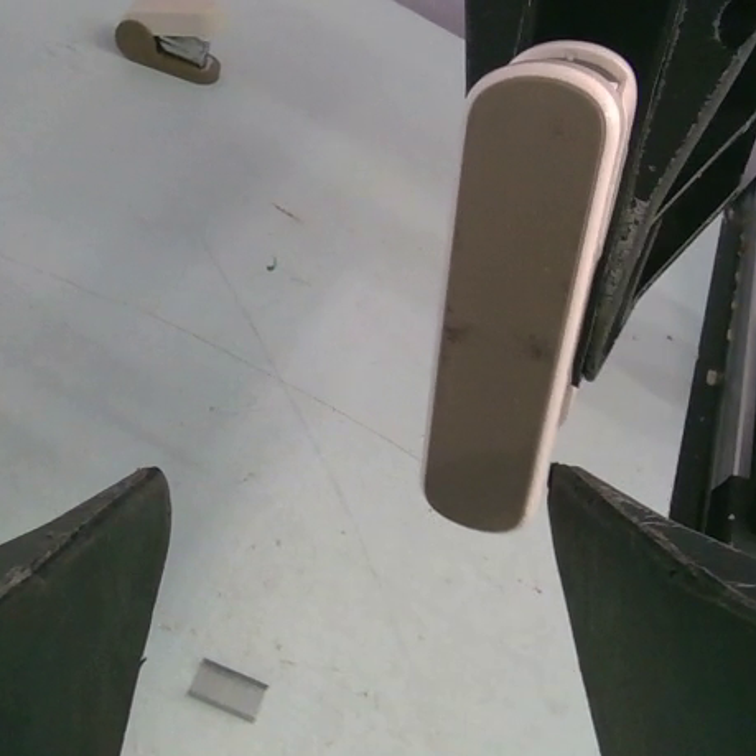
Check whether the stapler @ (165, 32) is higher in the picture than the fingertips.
yes
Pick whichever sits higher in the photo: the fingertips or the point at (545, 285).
the point at (545, 285)
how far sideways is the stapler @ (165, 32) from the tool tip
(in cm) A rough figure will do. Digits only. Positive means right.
-12
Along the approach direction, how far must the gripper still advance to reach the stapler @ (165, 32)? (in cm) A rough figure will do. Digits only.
38
